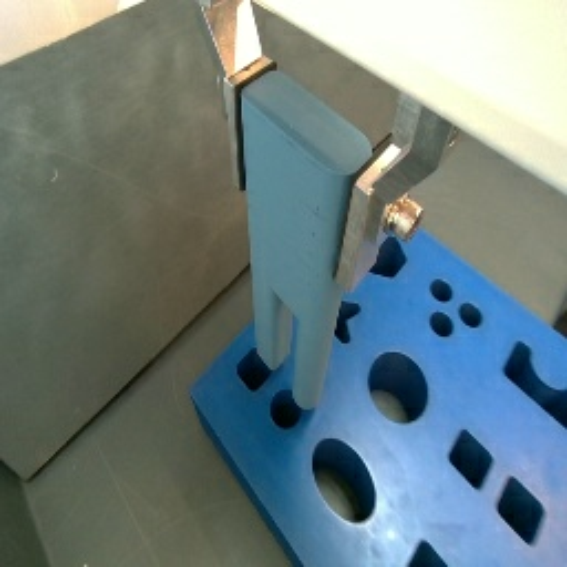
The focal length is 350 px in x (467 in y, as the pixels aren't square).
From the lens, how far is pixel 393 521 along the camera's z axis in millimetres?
213

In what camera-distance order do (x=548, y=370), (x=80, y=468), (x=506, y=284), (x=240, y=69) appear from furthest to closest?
(x=506, y=284) → (x=80, y=468) → (x=548, y=370) → (x=240, y=69)

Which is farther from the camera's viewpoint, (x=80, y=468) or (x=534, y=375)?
(x=80, y=468)

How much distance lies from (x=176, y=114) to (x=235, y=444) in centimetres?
22.9

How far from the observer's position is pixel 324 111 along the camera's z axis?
128mm

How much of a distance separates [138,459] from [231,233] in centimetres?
17.8

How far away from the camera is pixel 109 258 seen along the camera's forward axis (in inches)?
11.58

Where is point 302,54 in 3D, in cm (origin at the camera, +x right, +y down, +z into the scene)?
(3.1, -20.9, 41.5)

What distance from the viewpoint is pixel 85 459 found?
285 mm

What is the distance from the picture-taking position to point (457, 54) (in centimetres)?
6.8

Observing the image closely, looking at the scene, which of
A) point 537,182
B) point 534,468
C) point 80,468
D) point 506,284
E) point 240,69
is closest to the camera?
point 240,69

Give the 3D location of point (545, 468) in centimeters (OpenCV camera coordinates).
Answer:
(17.7, 9.0, 22.6)

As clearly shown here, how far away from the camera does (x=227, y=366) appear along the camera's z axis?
0.876ft

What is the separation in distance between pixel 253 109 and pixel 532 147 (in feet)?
0.304

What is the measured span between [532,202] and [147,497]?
0.486 meters

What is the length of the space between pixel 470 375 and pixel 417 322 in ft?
0.157

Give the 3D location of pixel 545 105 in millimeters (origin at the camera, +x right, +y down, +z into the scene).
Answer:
(48, -24, 62)

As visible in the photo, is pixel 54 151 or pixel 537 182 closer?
pixel 54 151

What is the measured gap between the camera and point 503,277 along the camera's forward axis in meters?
0.367

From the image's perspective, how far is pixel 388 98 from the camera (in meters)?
0.491

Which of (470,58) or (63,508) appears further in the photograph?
(63,508)

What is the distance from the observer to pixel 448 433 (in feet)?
0.782

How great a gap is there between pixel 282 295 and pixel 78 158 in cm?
21.0
